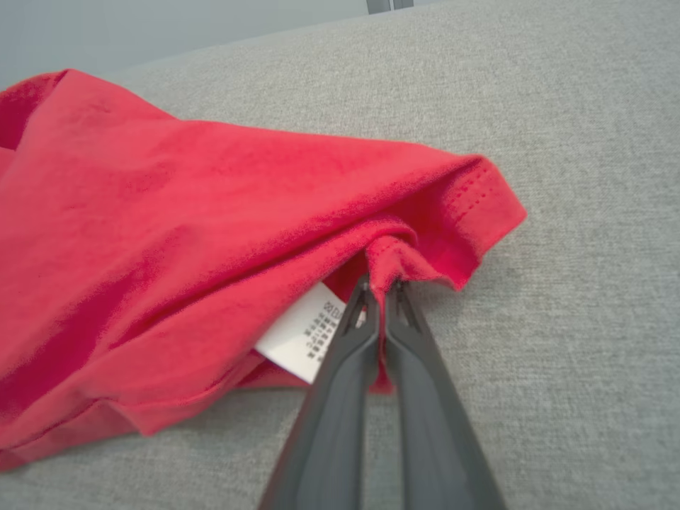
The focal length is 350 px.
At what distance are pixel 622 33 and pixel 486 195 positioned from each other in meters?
0.190

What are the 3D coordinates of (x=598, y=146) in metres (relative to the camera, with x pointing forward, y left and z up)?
(0.139, -0.111, 0.047)

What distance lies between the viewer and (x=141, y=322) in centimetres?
10.4

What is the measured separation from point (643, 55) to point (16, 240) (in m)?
0.306

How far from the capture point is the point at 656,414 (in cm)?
8.7

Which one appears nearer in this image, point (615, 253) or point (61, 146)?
point (615, 253)

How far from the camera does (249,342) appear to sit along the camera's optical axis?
93mm

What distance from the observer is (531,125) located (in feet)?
0.512

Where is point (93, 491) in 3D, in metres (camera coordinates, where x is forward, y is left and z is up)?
(0.122, 0.084, -0.081)

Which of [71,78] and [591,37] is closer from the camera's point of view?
[591,37]

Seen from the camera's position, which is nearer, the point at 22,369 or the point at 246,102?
the point at 22,369

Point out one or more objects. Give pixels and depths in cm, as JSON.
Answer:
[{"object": "care label", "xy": [304, 331], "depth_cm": 9.8}]

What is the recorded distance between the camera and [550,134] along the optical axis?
0.493 ft

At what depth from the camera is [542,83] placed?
6.80 inches

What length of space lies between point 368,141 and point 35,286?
0.130 metres

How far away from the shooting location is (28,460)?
13.0 centimetres

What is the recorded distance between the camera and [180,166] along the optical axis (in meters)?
0.162

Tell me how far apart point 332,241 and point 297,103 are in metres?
0.149
